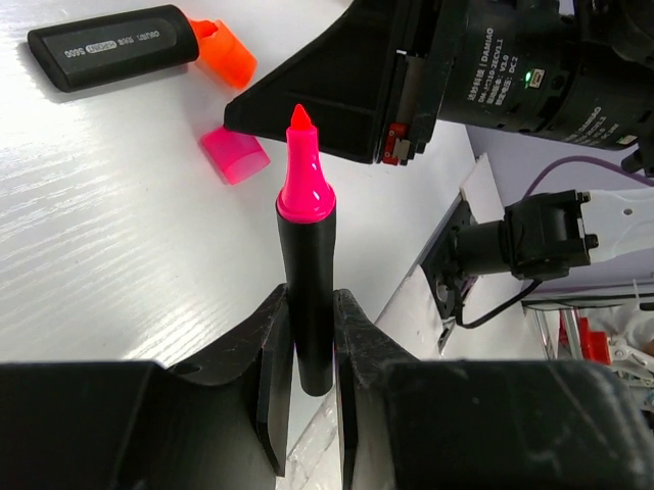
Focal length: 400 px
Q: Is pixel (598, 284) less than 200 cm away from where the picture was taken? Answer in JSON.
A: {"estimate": true}
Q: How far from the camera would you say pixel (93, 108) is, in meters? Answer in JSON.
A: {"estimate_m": 0.172}
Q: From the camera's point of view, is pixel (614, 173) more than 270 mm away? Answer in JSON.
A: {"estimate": true}
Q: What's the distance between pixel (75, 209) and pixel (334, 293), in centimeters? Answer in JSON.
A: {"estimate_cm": 11.3}
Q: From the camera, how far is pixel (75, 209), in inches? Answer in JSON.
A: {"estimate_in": 6.3}
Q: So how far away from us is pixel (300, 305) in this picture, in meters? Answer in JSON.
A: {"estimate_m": 0.122}
